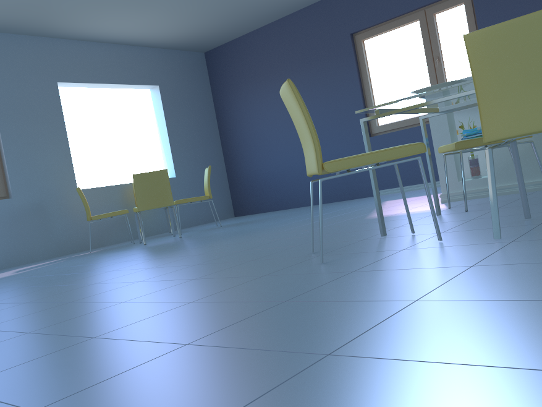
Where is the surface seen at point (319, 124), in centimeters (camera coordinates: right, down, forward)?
(62, -101, 704)

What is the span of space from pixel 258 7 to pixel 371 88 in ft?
5.50

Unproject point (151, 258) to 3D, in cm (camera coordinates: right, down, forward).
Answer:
(-80, 37, 368)

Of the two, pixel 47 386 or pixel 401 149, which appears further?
pixel 401 149

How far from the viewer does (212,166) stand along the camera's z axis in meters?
8.04

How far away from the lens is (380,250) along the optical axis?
211 cm

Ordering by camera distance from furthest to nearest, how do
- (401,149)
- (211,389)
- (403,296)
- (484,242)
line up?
1. (401,149)
2. (484,242)
3. (403,296)
4. (211,389)

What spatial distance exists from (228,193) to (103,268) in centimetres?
471

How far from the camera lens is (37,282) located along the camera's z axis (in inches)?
136

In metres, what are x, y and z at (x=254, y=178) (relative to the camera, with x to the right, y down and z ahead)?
(-0.23, -0.36, 7.88)

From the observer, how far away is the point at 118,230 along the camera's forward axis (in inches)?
264

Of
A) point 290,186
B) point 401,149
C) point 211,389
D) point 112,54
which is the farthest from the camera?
point 290,186

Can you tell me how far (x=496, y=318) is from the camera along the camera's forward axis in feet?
3.30

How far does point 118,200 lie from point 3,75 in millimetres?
1880

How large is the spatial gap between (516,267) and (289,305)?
0.59 meters

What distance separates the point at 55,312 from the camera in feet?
6.79

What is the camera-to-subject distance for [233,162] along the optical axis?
26.6 ft

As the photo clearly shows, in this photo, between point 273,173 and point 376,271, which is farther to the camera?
point 273,173

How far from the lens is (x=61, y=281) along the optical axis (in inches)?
126

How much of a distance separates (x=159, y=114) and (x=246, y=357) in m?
6.83

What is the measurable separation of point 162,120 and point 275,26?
1.98m

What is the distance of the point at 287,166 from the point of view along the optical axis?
24.5 ft
